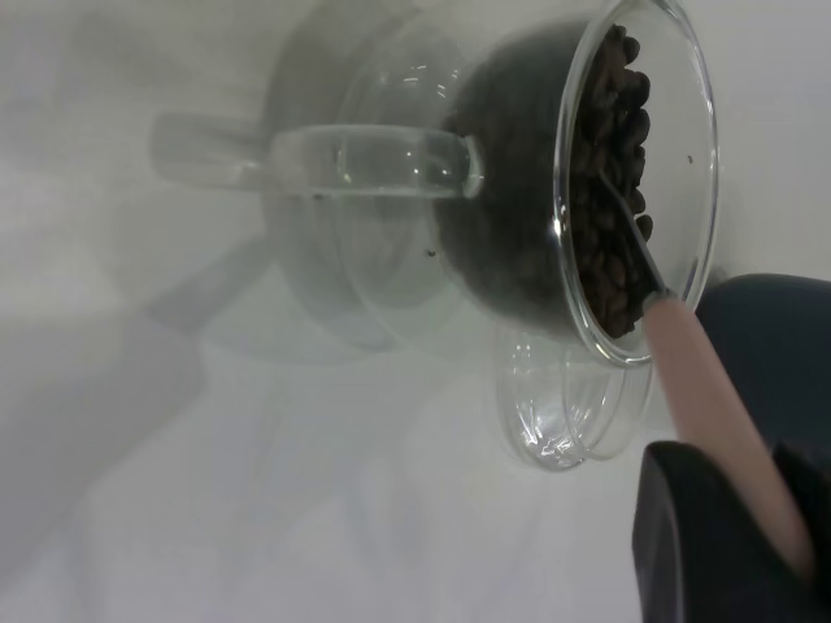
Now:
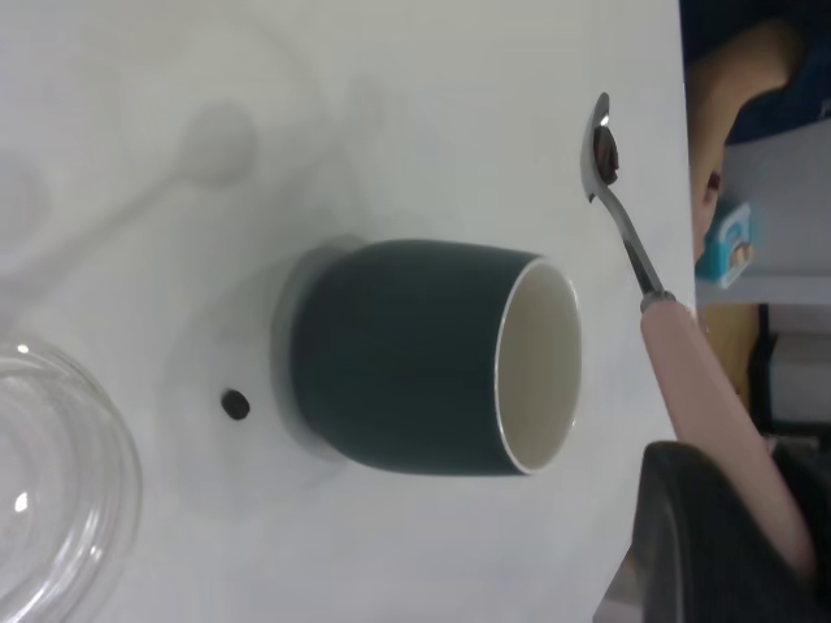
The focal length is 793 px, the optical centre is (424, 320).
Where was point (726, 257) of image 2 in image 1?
out of view
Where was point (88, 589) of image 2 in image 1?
[570, 456]
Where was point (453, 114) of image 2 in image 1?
[773, 207]
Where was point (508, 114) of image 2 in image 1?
[802, 219]
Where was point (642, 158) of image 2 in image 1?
out of view
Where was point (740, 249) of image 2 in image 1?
out of view
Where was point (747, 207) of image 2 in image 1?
out of view
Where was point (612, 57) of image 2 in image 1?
out of view
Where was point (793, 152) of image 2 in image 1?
out of view
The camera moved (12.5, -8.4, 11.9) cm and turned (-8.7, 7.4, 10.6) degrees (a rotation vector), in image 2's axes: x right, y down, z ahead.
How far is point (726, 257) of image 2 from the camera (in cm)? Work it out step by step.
Same point in image 1: out of view, so can't triangulate
Estimated depth ≈ 139.8 cm
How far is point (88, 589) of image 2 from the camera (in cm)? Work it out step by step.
Same point in image 1: (570, 456)
Lens distortion: small
Without the rotation = (570, 456) rotated by (8.7, -7.4, -10.6) degrees = (476, 315)
Shift in x = 476 - 88 = 388 px
Pixels from centre = 476 - 424 = 52 px
Depth = (focal length · move right - pixels from centre · move ahead) / shift = (793 · 12.5 - 52 · 11.9) / 388 = (9912.5 - 618.8) / 388 = 9293.7 / 388 = 24.0 cm
